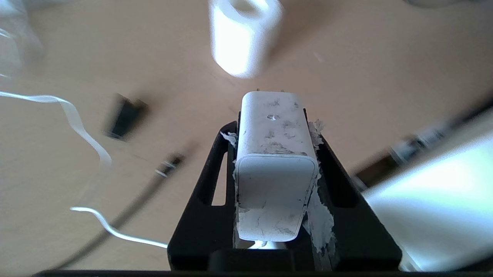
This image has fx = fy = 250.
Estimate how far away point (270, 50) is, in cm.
42.2
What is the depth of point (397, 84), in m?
0.440
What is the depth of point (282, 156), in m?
0.086
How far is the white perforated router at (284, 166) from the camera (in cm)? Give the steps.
Real size ~ 2.9 cm
Edge pixels: (235, 165), (318, 168)
Apparent size = sqrt((318 - 235)**2 + (168 - 165)**2) = 83 px
Depth = focal length * real size / apparent size = 250 * 2.9 / 83 = 8.7 cm
